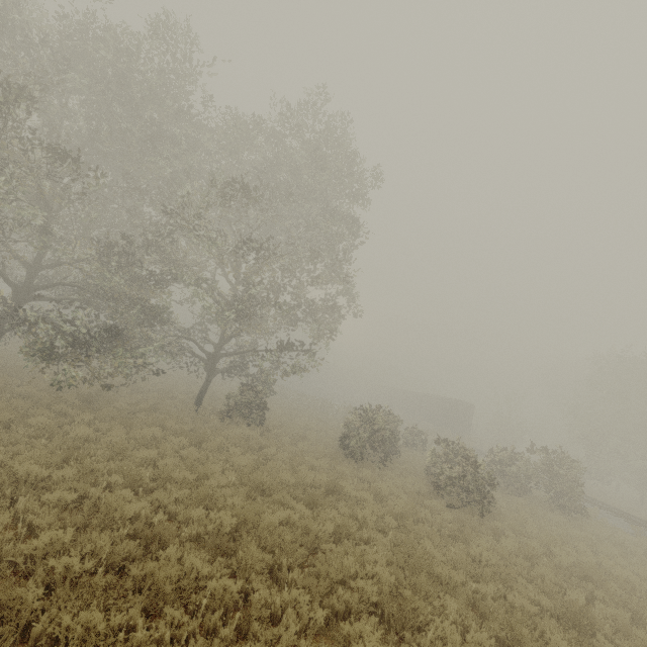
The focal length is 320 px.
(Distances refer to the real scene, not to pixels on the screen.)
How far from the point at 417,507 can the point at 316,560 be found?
5.79m

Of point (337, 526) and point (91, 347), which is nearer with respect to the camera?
point (337, 526)

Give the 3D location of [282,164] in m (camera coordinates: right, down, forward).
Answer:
(-2.08, -8.07, 16.41)

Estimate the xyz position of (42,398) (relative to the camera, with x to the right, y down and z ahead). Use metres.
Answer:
(-10.09, 2.71, 11.63)

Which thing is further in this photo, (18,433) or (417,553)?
(18,433)

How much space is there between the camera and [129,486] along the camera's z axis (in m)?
8.00

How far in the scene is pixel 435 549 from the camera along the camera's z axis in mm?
8891

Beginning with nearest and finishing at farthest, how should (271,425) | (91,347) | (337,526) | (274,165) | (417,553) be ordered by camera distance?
1. (417,553)
2. (337,526)
3. (91,347)
4. (274,165)
5. (271,425)

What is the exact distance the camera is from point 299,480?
431 inches

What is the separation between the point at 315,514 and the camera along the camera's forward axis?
8469 millimetres

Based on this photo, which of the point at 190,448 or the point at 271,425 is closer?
the point at 190,448

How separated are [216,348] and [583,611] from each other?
56.3ft

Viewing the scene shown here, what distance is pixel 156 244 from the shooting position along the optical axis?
14758 millimetres

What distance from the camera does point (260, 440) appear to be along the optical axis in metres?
14.8

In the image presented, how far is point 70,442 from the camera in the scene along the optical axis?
9.11 m

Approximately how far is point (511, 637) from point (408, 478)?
8.83m

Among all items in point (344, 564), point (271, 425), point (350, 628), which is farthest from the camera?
point (271, 425)

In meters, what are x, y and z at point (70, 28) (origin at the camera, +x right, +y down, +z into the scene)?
(-10.71, -12.47, 13.69)

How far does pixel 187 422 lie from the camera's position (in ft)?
50.5

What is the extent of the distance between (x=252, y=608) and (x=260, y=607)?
120 millimetres

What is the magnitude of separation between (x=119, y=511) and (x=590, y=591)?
12166mm

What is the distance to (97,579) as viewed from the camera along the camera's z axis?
4.24m

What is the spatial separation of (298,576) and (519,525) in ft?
34.4
